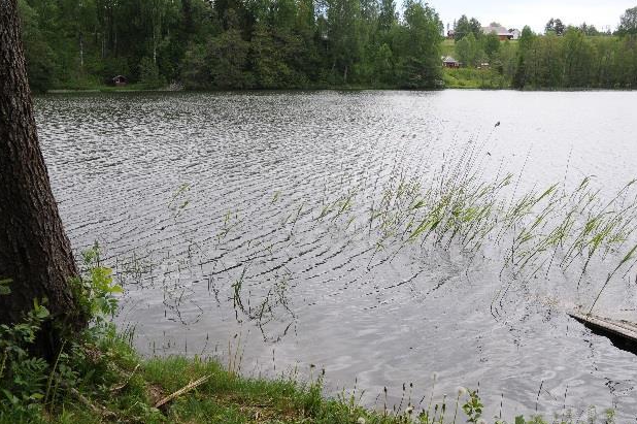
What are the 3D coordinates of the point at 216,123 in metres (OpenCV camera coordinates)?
(-8.86, -7.74, 45.46)

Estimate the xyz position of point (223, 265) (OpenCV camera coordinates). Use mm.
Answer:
(-2629, 1474, 14423)

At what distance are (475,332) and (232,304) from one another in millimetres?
5451

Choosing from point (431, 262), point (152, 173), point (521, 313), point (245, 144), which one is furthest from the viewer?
point (245, 144)

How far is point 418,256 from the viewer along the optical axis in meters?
16.0

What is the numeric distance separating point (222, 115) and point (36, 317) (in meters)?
48.7

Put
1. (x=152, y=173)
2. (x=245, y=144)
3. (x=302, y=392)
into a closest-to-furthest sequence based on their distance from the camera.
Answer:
1. (x=302, y=392)
2. (x=152, y=173)
3. (x=245, y=144)

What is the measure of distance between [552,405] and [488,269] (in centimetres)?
642

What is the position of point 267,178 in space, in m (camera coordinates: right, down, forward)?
(-2.43, -1.58, 24.91)

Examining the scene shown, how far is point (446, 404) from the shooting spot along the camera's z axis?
884 centimetres

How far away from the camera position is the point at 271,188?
2311 centimetres

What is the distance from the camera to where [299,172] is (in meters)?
26.5

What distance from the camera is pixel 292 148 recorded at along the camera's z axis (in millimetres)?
33827

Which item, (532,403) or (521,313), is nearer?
(532,403)

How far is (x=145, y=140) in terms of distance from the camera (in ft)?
114

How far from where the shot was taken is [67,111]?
5050cm

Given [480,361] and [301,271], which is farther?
[301,271]

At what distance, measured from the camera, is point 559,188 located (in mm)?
24628

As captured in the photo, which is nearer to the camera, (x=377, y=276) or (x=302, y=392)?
(x=302, y=392)

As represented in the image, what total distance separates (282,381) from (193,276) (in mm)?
5913

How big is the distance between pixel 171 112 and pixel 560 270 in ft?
148

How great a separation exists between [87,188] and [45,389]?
58.7 ft

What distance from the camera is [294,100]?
243 ft
